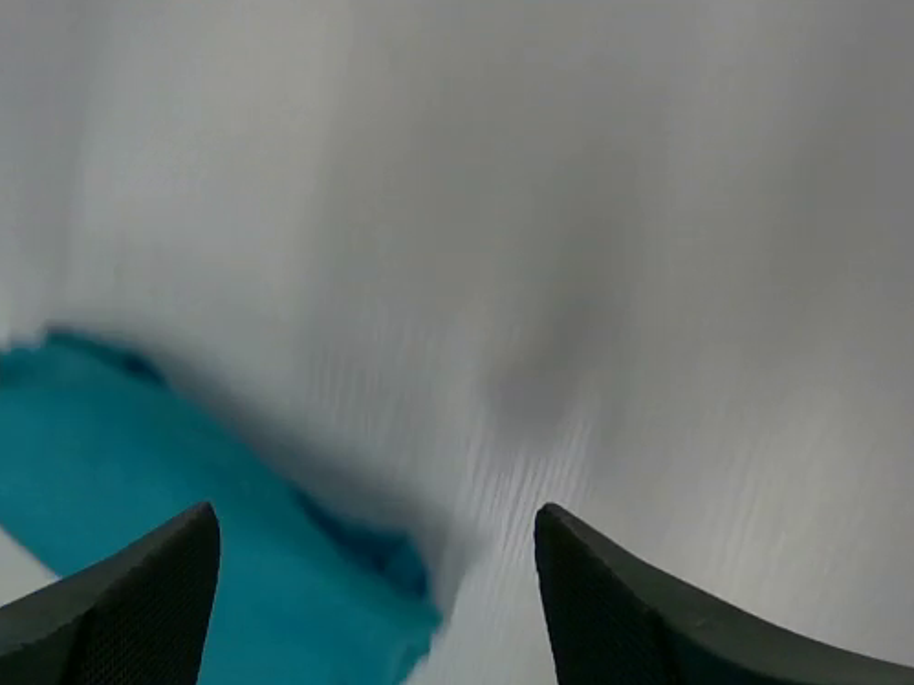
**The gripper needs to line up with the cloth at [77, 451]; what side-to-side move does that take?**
left by 13.0 centimeters

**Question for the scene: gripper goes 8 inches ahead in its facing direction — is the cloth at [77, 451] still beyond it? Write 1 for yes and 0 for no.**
0

